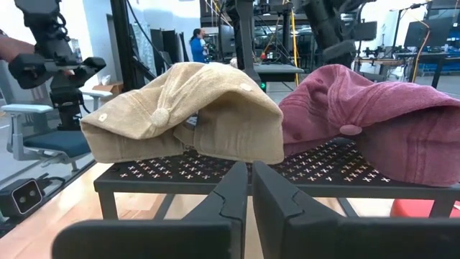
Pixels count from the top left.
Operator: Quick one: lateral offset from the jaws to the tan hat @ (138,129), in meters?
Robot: left 0.093 meters
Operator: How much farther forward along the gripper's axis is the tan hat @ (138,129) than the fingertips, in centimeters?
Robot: 10.3 centimeters
